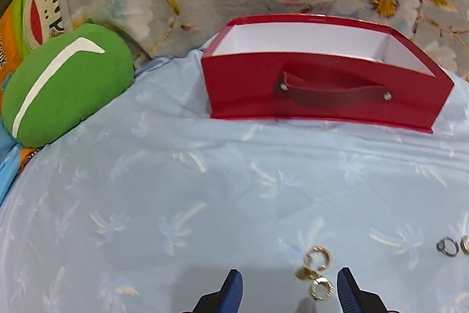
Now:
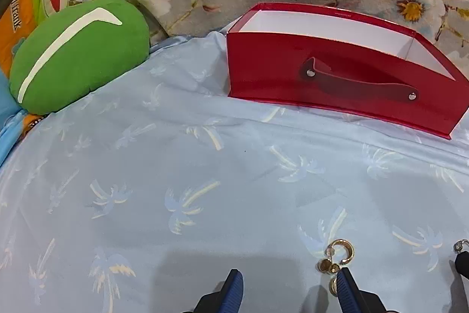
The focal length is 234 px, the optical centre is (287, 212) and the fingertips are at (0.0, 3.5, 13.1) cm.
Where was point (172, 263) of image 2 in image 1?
[169, 282]
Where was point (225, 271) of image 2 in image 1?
[224, 274]
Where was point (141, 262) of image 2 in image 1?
[142, 282]
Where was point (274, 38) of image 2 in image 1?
[245, 57]
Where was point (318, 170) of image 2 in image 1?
[296, 182]
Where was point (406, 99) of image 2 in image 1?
[383, 99]
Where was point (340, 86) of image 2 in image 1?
[315, 97]
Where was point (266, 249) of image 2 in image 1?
[250, 262]
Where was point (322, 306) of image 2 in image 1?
[304, 312]
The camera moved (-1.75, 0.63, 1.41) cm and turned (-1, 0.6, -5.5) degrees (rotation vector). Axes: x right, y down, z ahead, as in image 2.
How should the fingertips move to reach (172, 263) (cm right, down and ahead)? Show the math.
Same point in image 1: (169, 282)
Lens distortion: too large to triangulate
Depth: about 13.3 cm
Right of the camera: about -7.3 cm
Down from the camera: about 3.3 cm
Offset = (right, down, depth) - fingertips = (-7.3, 3.3, 13.3) - (0.0, 3.5, 13.1) = (-7.3, -0.2, 0.2) cm
Between the fingers? no
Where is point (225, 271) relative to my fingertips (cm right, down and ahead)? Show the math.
Same point in image 1: (224, 274)
Lens distortion: too large to triangulate
Depth: about 13.6 cm
Right of the camera: about -3.8 cm
Down from the camera: about 3.6 cm
Offset = (right, down, depth) - fingertips = (-3.8, 3.6, 13.6) - (0.0, 3.5, 13.1) = (-3.8, 0.1, 0.5) cm
Between the fingers? maybe
